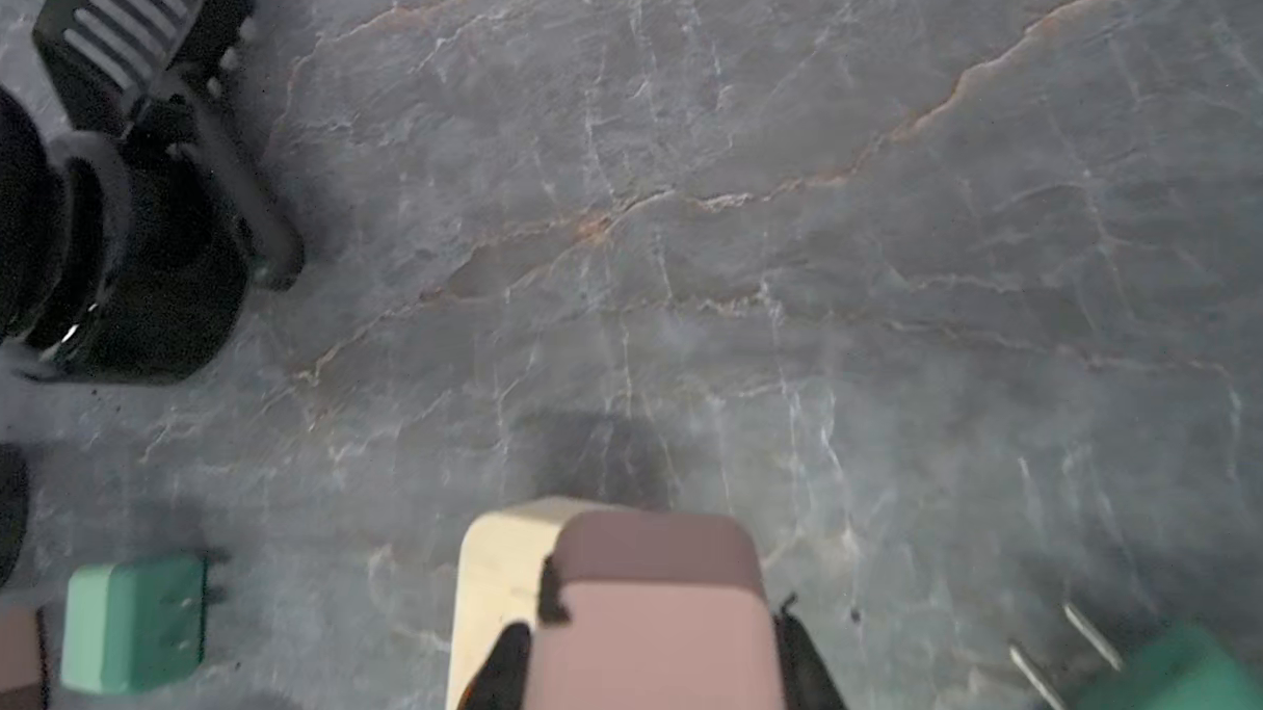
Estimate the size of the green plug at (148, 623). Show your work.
True size ≈ 4.9 cm
Opposite edges: (65, 622), (203, 625)
Apparent size = √((203 − 65)² + (625 − 622)²) = 138 px
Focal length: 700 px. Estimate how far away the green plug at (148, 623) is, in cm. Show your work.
Distance from the camera = focal length × true size ÷ apparent size = 700 × 4.9 ÷ 138 = 24.9 cm
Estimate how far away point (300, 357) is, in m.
0.264
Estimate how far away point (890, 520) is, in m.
0.161
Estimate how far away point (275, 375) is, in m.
0.269
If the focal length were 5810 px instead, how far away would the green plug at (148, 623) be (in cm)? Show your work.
Distance from the camera = focal length × true size ÷ apparent size = 5810 × 4.9 ÷ 138 = 206.3 cm
